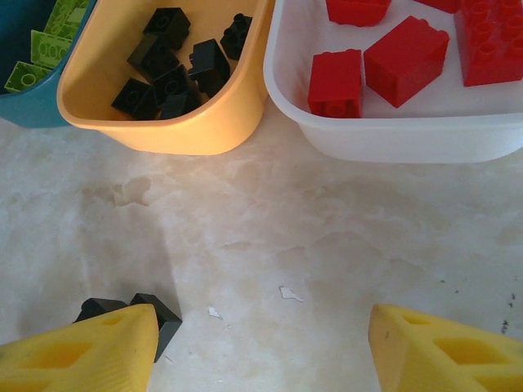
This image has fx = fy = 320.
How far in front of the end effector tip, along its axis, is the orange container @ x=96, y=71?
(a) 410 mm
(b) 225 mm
(b) 225 mm
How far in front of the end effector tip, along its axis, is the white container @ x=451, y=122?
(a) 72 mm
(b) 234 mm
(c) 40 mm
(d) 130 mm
(a) 72 mm
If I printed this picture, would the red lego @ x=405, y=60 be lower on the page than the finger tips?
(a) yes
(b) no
(b) no
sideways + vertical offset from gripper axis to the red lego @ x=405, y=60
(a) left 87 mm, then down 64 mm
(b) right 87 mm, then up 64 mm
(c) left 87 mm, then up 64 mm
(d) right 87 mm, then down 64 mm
(b) right 87 mm, then up 64 mm
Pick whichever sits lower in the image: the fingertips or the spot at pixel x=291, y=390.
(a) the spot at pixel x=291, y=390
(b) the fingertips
(a) the spot at pixel x=291, y=390
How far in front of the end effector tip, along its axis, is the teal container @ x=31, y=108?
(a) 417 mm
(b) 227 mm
(b) 227 mm
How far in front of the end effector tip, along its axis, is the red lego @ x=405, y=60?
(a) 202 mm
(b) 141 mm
(b) 141 mm
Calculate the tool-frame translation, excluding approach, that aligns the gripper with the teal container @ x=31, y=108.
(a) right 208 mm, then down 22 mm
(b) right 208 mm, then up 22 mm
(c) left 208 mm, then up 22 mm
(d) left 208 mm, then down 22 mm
(c) left 208 mm, then up 22 mm
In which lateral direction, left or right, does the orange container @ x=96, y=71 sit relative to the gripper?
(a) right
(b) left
(b) left
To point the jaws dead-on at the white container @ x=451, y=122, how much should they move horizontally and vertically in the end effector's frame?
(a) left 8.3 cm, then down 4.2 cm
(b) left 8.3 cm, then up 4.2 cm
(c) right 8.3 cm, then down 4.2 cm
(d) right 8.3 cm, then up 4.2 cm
(d) right 8.3 cm, then up 4.2 cm
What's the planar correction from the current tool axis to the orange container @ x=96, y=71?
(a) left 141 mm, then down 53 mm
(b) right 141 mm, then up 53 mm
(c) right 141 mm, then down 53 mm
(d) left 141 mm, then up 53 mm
(d) left 141 mm, then up 53 mm
